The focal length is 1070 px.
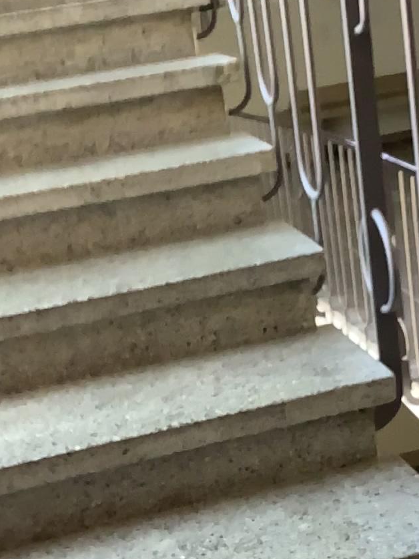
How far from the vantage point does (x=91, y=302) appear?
1.97 meters

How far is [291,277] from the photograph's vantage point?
6.72 ft

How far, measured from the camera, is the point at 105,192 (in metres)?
2.25

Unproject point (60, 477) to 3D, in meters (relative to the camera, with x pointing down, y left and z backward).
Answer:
(0.32, 0.24, -1.70)

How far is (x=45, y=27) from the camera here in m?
2.76

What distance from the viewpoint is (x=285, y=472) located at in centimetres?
179

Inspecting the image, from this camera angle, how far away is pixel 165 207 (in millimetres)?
2259

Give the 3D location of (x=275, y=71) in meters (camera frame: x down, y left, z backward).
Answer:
(-0.41, -0.13, -2.16)

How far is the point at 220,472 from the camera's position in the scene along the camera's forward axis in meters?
1.76

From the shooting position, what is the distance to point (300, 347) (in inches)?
79.4

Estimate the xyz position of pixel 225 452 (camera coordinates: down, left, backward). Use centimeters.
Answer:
(28, -3, -175)

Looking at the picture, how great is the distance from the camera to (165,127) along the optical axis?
8.22ft
